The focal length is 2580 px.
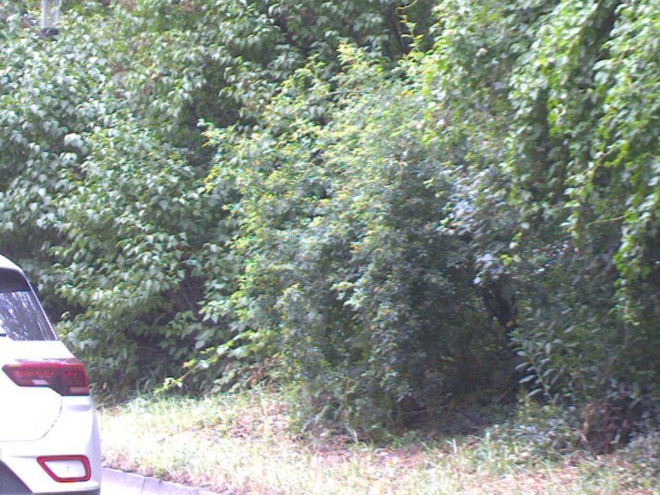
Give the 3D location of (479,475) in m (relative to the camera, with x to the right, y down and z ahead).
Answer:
(0.83, 1.25, 14.30)

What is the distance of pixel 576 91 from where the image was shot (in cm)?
1244

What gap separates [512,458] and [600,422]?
0.58 metres

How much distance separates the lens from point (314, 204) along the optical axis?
54.7 feet

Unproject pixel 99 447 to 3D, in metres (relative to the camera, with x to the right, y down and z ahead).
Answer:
(-0.92, 0.80, 10.32)

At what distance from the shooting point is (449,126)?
15.9m

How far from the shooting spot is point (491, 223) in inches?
601

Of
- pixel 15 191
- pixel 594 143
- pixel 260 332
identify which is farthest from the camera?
pixel 15 191

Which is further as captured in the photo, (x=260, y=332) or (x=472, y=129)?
(x=260, y=332)

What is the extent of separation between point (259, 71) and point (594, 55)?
749 centimetres

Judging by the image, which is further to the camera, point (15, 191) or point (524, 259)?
point (15, 191)

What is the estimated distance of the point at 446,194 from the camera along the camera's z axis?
15505 mm

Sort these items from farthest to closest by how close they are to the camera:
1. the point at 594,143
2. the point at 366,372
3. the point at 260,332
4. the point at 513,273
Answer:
the point at 260,332
the point at 366,372
the point at 513,273
the point at 594,143

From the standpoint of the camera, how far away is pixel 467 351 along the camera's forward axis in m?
16.0

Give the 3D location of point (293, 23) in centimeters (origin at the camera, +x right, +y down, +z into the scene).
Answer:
(-28, -169, 1960)

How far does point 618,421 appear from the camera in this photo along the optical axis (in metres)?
14.2

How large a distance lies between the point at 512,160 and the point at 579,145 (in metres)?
1.72

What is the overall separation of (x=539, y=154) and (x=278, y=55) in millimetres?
6572

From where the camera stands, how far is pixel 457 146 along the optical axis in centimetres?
1361

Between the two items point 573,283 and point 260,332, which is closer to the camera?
point 573,283

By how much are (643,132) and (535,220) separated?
3.20m

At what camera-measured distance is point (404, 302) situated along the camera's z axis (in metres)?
15.7

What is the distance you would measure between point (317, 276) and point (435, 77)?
1.53 meters
